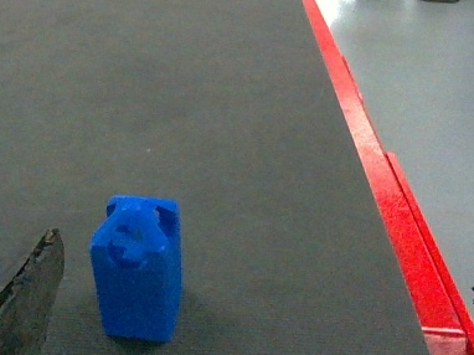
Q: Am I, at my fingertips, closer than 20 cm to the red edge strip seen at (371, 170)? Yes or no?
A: no
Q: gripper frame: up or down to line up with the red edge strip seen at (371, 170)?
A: down
